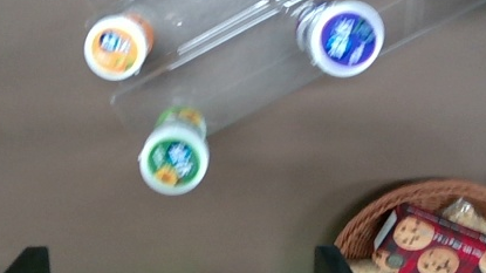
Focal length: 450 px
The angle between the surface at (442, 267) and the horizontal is 10 degrees.
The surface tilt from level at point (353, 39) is 2 degrees.
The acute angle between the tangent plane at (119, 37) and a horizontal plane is 5 degrees.
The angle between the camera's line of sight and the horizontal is 72 degrees.
